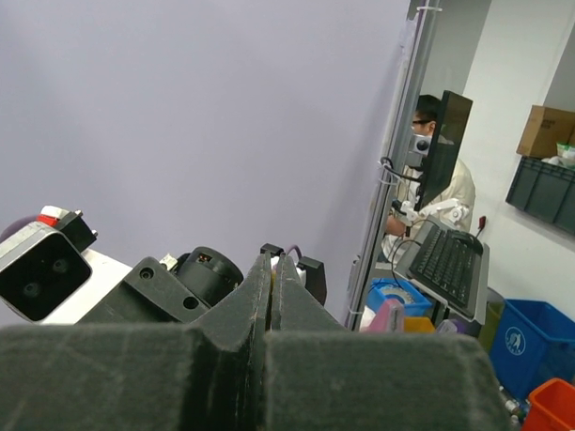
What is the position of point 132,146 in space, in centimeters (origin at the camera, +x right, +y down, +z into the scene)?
(-30.4, -13.4, 72.0)

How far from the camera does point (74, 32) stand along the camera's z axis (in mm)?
638

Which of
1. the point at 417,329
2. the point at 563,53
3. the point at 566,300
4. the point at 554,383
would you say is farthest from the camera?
the point at 563,53

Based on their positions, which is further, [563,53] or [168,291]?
[563,53]

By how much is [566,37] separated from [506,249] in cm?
146.0

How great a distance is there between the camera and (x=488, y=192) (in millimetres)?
2899

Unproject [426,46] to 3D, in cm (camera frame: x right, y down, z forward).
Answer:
(26.9, -32.8, 70.7)

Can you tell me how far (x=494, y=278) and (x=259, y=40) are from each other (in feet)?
9.05

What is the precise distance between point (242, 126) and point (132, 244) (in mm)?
346

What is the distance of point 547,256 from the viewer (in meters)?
2.35

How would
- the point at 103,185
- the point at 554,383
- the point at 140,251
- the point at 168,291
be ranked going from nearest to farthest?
the point at 168,291, the point at 103,185, the point at 140,251, the point at 554,383

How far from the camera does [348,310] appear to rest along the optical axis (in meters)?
0.92

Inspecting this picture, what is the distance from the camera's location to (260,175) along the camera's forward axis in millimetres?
776

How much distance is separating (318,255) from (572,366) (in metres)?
2.00

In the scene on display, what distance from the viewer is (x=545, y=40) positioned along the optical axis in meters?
2.52

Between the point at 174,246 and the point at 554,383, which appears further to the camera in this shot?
the point at 554,383

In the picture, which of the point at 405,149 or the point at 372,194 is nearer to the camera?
the point at 405,149

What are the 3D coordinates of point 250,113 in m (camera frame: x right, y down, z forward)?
(-0.073, -0.202, 0.728)

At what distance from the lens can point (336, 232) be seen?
0.85 m

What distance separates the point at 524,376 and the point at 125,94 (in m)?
2.39

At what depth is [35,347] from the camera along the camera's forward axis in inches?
1.28

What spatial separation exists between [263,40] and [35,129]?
1.499ft

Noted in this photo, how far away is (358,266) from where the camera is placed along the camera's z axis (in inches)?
34.59
